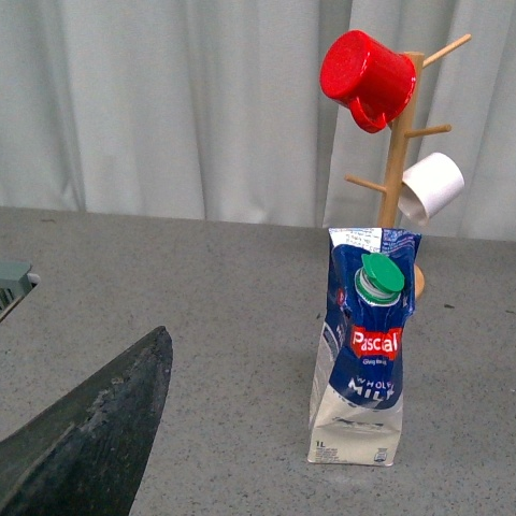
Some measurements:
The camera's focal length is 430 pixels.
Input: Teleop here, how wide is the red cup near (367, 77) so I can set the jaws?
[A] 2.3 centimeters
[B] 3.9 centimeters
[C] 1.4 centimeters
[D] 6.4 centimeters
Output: [D]
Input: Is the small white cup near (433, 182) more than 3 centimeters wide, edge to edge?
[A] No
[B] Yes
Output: [B]
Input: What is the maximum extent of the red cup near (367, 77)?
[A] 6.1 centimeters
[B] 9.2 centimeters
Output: [B]
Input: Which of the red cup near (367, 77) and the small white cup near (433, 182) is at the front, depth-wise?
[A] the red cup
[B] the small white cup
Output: [A]
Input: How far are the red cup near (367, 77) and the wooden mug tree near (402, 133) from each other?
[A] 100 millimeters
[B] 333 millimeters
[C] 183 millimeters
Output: [A]
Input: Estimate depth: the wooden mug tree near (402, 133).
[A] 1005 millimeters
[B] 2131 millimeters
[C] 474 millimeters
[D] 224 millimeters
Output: [C]
